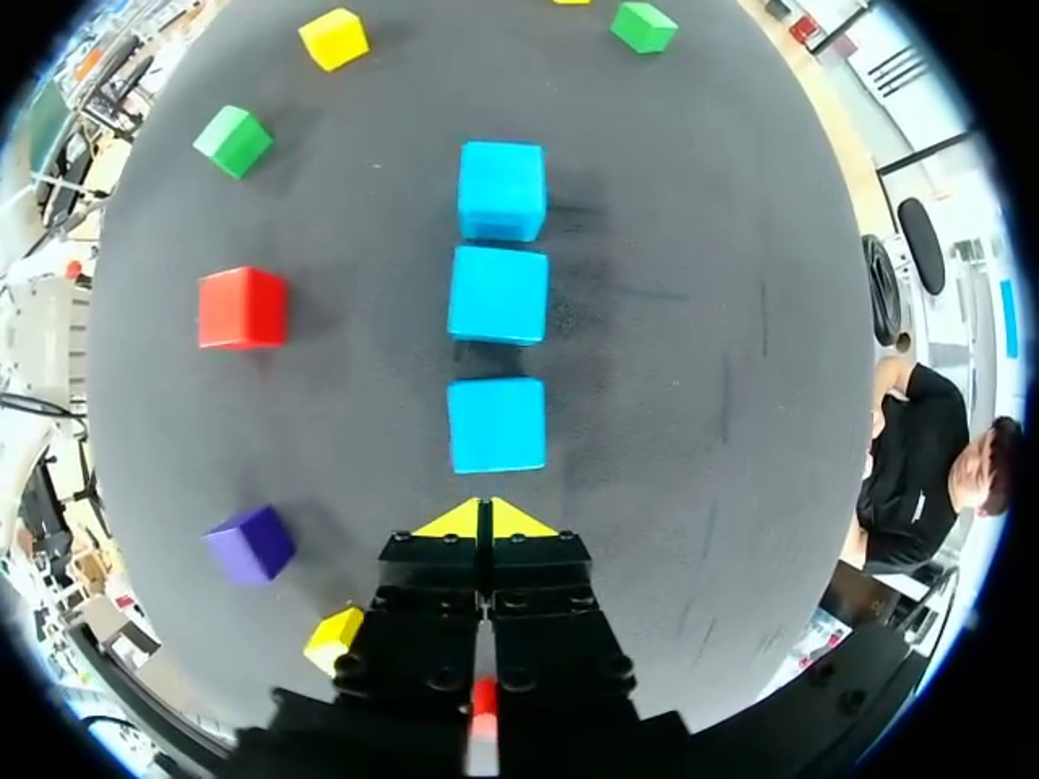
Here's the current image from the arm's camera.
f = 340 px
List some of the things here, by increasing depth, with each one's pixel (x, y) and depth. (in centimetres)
1. red cube: [245, 307], 10.4 cm
2. blue cube: [502, 195], 10.6 cm
3. blue cube: [497, 296], 10.8 cm
4. purple cube: [252, 547], 10.8 cm
5. blue cube: [495, 426], 10.9 cm
6. yellow cube: [333, 636], 11.5 cm

